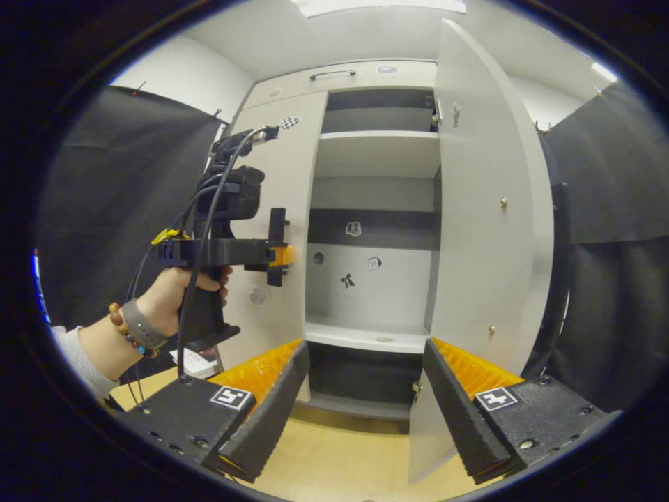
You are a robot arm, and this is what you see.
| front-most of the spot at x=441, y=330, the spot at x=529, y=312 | The spot at x=529, y=312. |
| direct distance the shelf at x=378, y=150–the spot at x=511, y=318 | 45 cm. |
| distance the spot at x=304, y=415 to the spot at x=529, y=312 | 73 cm. |
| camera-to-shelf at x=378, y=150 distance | 43 cm. |
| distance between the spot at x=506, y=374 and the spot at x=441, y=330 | 21 cm. |
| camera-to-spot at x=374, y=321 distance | 64 cm. |
